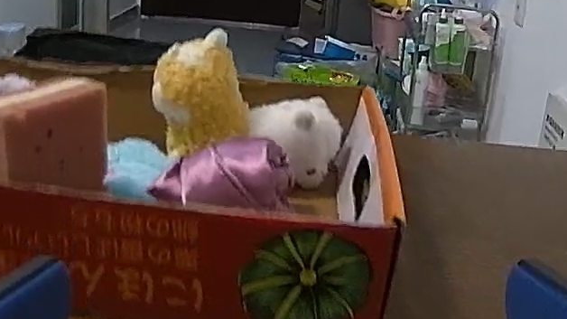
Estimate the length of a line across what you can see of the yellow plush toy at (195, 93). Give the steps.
Actual size ≈ 5.6 cm
Endpoints: (154, 105), (238, 81)
Apparent size = √((238 − 154)² + (105 − 81)²) = 87 px
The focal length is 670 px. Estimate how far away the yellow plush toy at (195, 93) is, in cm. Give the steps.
Depth = focal length × actual size / apparent size = 670 × 5.6 / 87 = 43.1 cm
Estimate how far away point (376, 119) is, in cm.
43.3
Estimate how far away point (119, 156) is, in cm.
40.9
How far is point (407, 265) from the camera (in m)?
0.391
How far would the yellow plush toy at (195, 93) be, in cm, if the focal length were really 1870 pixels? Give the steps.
Depth = focal length × actual size / apparent size = 1870 × 5.6 / 87 = 120.4 cm
